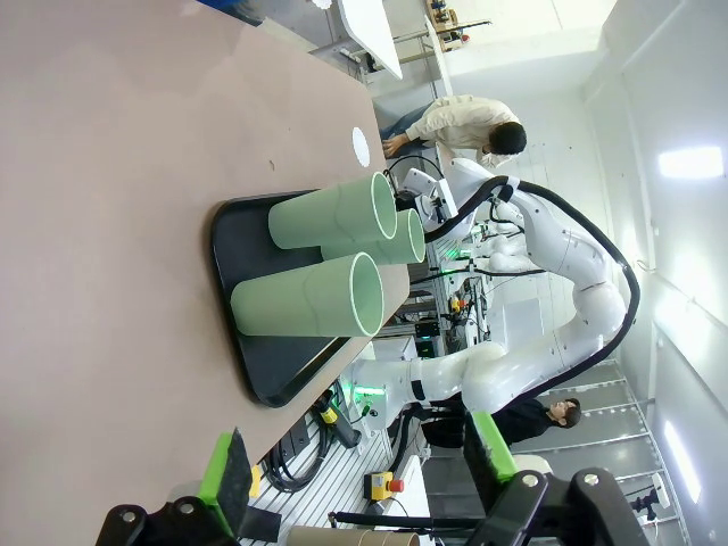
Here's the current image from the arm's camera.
Question: From where this photo was taken, how far away is the point at [646, 156]? (in meters) Leave out the unit.
Answer: 3.15

Question: depth check: the point at [647, 49] vs the point at [544, 138], which is farther
Answer: point at [544, 138]

Question: From where this photo was taken, how far away is the point at [253, 418]? (in meters) Leave out the unit.
Answer: 0.47

Question: The point at [544, 138] and the point at [253, 418]: distance? (in meters) Leave out the unit.
Answer: 4.64

Question: In this picture, how far from the camera is the point at [643, 411]? (in meters) Leave out the unit.
Answer: 3.60

Question: What's the as-the-crow-flies distance from the point at [647, 49] to the point at [643, 411]? (in meters) Leave out the unit.
Answer: 3.68

